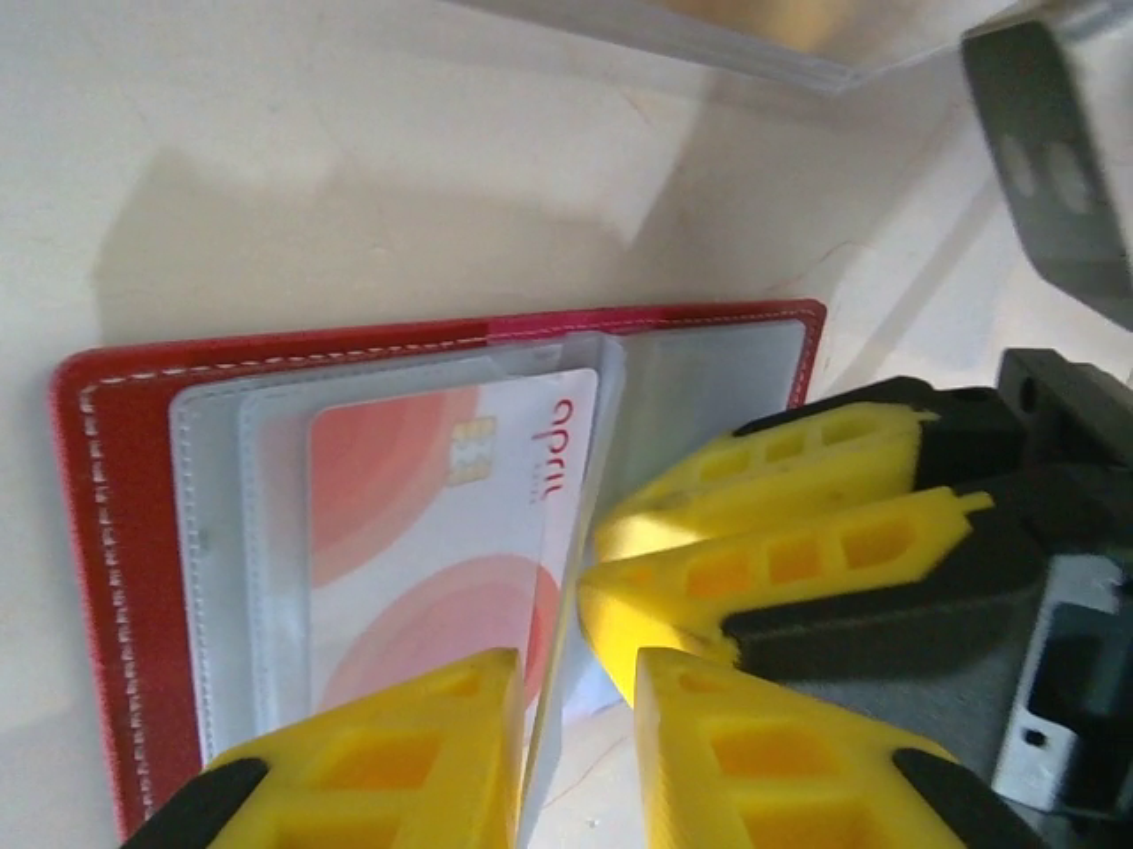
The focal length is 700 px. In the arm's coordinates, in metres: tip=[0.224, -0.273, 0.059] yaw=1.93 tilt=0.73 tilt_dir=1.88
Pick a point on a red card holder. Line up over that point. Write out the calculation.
Red card holder: at (112, 393)
Spot straight below the gripper: (427, 550)
Error right in the image ≈ -0.037 m
Error up in the image ≈ 0.041 m
Image right, in the arm's axes = (cos(yaw), sin(yaw)) = (cos(1.93), sin(1.93)) = (-0.352, 0.936)
Image up, in the arm's axes = (-sin(yaw), cos(yaw)) = (-0.936, -0.352)
Move = error right × image right + error up × image up = -0.037 × (-0.352, 0.936) + 0.041 × (-0.936, -0.352) = (-0.025, -0.049) m
Target = tip + move = (0.224, -0.273) + (-0.025, -0.049) = (0.199, -0.322) m
Distance to move = √((-0.025)² + (-0.049)²) = 0.055 m
Lined up already (within 0.02 m)? 0.055 ≥ 0.02, so no
